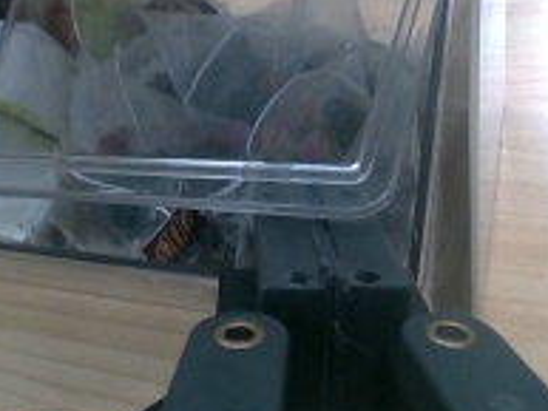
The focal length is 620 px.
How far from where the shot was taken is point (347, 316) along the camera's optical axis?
8.1 cm

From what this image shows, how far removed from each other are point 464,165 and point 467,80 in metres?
0.02

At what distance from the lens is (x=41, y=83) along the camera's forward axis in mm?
200

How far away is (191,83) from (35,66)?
0.181 feet

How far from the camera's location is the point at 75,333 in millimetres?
229

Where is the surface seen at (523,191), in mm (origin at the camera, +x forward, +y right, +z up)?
(229, 92, 5)

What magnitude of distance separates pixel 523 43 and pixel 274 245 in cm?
25.3

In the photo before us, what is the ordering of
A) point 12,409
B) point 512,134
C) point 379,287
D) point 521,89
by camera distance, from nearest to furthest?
point 379,287, point 12,409, point 512,134, point 521,89

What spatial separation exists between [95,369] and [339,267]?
0.15 metres

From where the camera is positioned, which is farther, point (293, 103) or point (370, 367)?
point (293, 103)

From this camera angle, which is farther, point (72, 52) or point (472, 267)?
point (72, 52)

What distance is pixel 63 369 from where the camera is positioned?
0.22 m

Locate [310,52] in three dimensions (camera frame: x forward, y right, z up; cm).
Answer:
(18.5, 1.1, 4.6)

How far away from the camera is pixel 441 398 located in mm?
63

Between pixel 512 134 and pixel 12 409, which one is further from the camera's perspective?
pixel 512 134

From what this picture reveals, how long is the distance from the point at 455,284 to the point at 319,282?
0.10 metres

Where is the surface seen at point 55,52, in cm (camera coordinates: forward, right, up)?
(20.8, -7.5, 5.2)

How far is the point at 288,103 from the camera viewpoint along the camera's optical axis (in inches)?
6.86

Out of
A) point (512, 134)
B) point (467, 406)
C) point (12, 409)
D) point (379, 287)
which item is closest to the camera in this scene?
point (467, 406)

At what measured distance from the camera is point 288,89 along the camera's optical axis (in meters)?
0.18

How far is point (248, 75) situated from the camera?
0.618ft

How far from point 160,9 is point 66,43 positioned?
0.04 metres

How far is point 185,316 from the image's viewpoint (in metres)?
0.22
